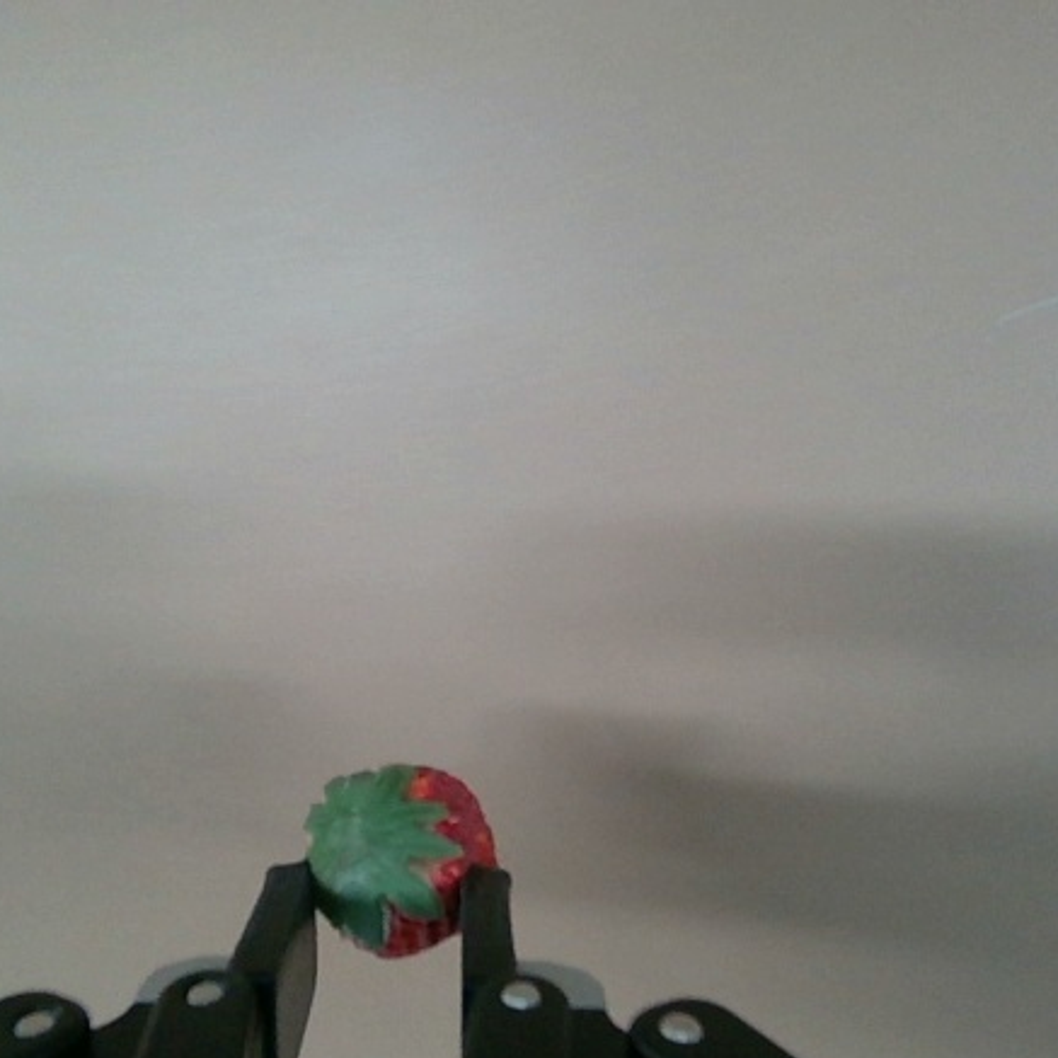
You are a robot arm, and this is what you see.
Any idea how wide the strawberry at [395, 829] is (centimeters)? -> 3.1 cm
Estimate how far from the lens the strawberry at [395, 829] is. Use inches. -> 6.2 in
